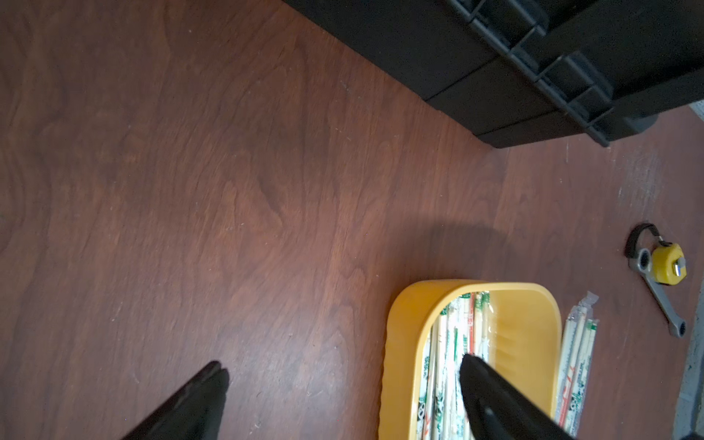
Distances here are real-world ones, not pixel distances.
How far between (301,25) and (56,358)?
10.89 inches

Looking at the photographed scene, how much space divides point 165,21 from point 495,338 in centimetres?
39.4

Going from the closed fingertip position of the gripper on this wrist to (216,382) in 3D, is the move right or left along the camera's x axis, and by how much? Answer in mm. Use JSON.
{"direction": "left", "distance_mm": 44}

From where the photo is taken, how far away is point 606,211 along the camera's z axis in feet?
1.175

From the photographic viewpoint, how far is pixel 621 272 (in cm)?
37.9

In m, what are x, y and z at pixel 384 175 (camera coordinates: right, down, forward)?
(0.035, -0.042, 0.231)

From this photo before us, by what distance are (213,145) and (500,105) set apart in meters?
0.228

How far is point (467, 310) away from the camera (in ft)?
0.814

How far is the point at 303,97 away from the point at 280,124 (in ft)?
0.095

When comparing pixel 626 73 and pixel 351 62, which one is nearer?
pixel 626 73

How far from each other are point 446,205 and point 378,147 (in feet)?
0.308

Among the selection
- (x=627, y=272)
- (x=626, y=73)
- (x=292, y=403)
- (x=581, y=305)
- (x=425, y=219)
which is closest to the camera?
(x=626, y=73)

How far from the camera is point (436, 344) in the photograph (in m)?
0.238

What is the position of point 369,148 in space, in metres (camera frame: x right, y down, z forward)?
(0.020, -0.064, 0.224)

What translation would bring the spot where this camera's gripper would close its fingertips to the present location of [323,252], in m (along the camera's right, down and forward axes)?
(-0.021, -0.027, 0.119)

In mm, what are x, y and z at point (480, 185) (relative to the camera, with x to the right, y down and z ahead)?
(147, -39, 272)

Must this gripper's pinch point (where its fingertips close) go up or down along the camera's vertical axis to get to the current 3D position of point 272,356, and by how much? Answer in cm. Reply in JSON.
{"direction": "down", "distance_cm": 5.2}

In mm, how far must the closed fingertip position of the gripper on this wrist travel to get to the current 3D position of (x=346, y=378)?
155

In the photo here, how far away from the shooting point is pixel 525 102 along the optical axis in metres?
0.189

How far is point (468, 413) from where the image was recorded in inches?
3.61

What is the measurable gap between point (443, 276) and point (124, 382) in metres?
0.275

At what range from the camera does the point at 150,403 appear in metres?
0.175

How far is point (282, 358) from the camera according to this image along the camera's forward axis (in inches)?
8.11

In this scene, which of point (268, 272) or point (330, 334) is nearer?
point (268, 272)

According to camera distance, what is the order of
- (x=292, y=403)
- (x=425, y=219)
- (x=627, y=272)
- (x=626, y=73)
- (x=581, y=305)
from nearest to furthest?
(x=626, y=73)
(x=292, y=403)
(x=425, y=219)
(x=581, y=305)
(x=627, y=272)

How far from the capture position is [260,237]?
0.642 feet
